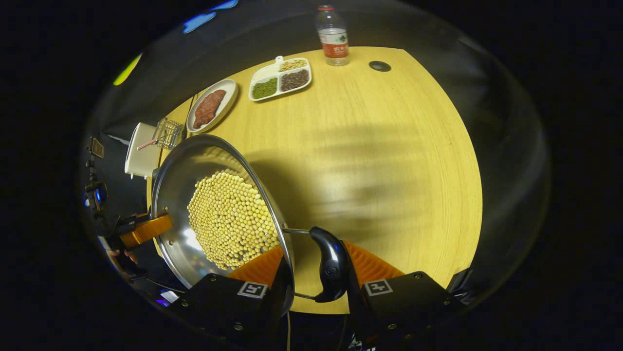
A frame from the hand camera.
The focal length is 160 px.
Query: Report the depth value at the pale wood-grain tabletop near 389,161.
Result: 22.9 centimeters
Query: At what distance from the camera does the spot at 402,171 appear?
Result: 22.1 centimeters
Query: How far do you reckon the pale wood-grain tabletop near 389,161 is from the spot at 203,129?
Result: 44.1 centimeters
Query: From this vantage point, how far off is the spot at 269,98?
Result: 31.5 centimeters
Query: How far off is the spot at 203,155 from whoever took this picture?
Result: 16.6 centimeters
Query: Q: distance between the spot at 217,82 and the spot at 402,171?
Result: 58.5 centimeters
